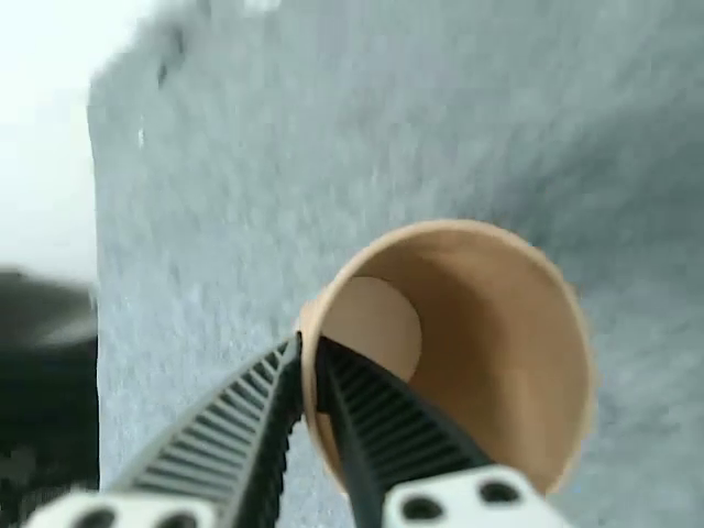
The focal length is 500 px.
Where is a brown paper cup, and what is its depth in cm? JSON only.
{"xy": [495, 334], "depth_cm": 16.2}
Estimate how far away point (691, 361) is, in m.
0.207
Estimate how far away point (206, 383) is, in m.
0.317
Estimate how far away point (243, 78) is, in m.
0.346
